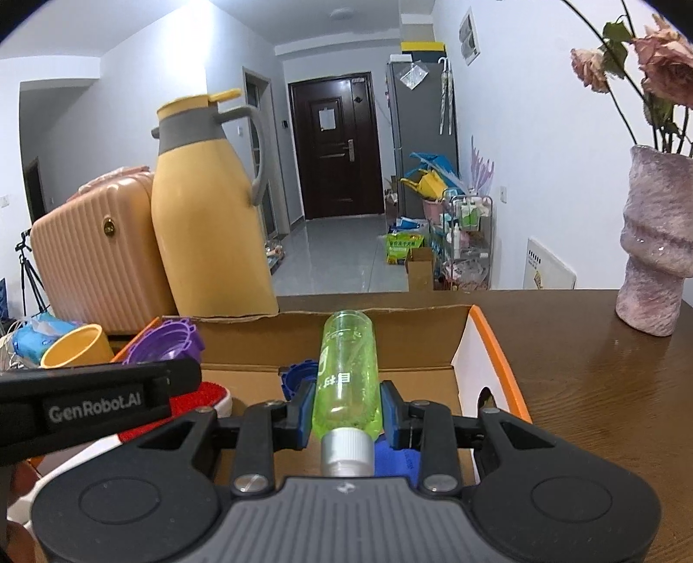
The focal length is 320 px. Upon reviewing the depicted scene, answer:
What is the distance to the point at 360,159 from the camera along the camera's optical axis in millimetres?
3993

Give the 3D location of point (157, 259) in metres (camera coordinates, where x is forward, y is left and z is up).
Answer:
(0.370, 0.252, 0.071)

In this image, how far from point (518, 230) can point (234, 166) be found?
137.6cm

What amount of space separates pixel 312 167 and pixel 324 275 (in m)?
2.24

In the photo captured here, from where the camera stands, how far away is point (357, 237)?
3573mm

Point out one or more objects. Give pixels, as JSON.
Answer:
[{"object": "clear green bottle", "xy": [347, 373]}, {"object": "blue cap", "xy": [299, 377]}]

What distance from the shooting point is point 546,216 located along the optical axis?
1.01 m

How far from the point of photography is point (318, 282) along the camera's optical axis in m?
2.60

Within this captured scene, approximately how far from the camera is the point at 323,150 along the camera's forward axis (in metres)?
4.00

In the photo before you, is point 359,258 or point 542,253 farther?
point 359,258

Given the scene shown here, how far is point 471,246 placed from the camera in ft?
5.84

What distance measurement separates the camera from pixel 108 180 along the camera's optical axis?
0.37 meters

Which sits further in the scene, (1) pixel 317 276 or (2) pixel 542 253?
(1) pixel 317 276

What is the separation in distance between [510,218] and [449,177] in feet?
2.22

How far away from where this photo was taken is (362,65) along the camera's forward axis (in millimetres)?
3357

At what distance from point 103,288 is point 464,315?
18.51 inches

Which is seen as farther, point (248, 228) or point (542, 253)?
point (542, 253)

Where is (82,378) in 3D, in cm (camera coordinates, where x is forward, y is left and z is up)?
(6.1, 6.8, -1.7)
